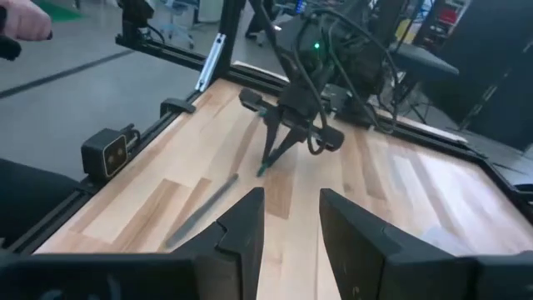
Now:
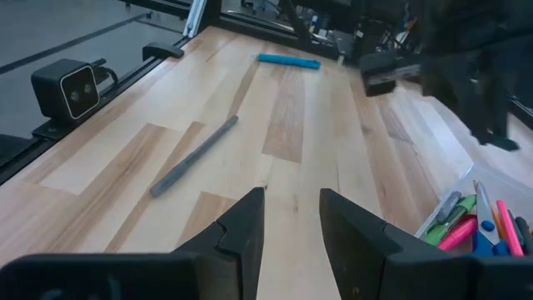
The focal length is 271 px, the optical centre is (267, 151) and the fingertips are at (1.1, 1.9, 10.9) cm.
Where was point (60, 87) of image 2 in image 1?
[102, 154]
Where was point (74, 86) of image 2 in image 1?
[111, 151]
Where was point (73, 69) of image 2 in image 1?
[113, 139]
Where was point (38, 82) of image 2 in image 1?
[87, 151]
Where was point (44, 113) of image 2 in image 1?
[85, 171]
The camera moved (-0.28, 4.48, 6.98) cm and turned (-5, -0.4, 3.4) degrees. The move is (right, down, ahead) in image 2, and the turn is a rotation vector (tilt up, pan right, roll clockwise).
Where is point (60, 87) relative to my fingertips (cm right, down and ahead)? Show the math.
Same point in image 1: (102, 154)
Lens distortion: small
Corrected for the turn = (102, 154) rotated by (5, 0.4, -3.4) degrees = (104, 140)
Parallax in y = 140 - 87 = 53 px
Pixels from centre = 140 - 151 = -11 px
Depth = (focal length * move down - pixels from centre * move ahead) / parallax = (271 * 4.48 - (-11) * 6.98) / 53 = (1214.08 - (-76.78)) / 53 = 1290.86 / 53 = 24.4 cm
Right of the camera ≈ -18.9 cm
Down from the camera ≈ -5.9 cm
Offset = (right, down, depth) - fingertips = (-18.9, -5.9, 24.4) - (1.1, 1.9, 10.9) = (-20.0, -7.8, 13.5) cm
Between the fingers? no
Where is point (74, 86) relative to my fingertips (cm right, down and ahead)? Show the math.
Same point in image 1: (111, 151)
Lens distortion: small
Corrected for the turn = (111, 151) rotated by (5, 0.4, -3.4) degrees = (113, 137)
Parallax in y = 137 - 86 = 51 px
Pixels from centre = 137 - 151 = -14 px
Depth = (focal length * move down - pixels from centre * move ahead) / parallax = (271 * 4.48 - (-14) * 6.98) / 51 = (1214.08 - (-97.72)) / 51 = 1311.8 / 51 = 25.7 cm
Right of the camera ≈ -18.5 cm
Down from the camera ≈ -6.3 cm
Offset = (right, down, depth) - fingertips = (-18.5, -6.3, 25.7) - (1.1, 1.9, 10.9) = (-19.6, -8.2, 14.8) cm
Between the fingers? no
